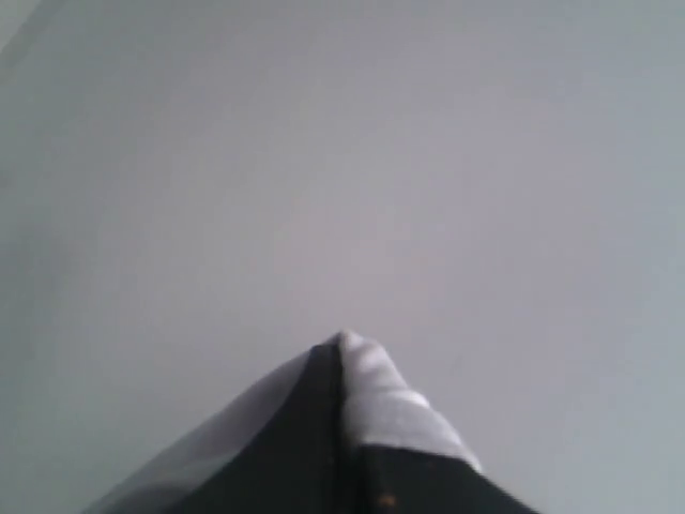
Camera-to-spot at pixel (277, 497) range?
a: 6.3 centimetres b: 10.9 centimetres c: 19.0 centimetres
a: 6.3 centimetres
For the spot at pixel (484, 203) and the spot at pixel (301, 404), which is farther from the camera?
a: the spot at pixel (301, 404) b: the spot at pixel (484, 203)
b: the spot at pixel (484, 203)
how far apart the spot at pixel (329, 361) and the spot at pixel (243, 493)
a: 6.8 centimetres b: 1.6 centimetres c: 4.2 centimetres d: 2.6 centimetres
c: 4.2 centimetres
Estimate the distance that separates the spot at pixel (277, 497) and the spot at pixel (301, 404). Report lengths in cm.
2.6 centimetres
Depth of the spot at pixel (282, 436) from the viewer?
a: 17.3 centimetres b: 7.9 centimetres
b: 7.9 centimetres
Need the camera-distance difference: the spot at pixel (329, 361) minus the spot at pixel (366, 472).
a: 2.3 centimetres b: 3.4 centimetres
b: 3.4 centimetres
